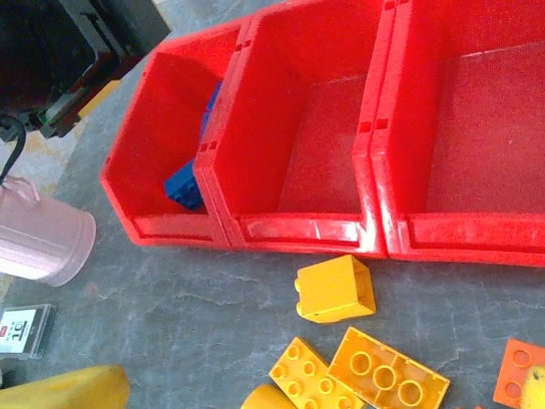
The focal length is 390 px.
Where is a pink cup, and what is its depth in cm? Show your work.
Position in the image: (40, 241)
Opposite edges: (30, 279), (51, 197)
Apparent size = √((51 - 30)² + (279 - 197)²) = 85 px
Actual size ≈ 8.8 cm
Distance = focal length × actual size / apparent size = 390 × 8.8 / 85 = 40.4 cm
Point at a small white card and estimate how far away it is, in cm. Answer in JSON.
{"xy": [22, 331], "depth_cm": 41.6}
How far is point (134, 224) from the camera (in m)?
0.337
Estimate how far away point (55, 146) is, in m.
0.583
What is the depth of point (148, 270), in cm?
37.3
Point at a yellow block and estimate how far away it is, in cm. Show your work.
Position in the image: (335, 288)
Opposite edges: (299, 297), (371, 282)
Apparent size = √((371 - 299)² + (297 - 282)²) = 74 px
Actual size ≈ 4.8 cm
Distance = focal length × actual size / apparent size = 390 × 4.8 / 74 = 25.3 cm
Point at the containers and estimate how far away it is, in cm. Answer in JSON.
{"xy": [301, 232], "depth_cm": 25.8}
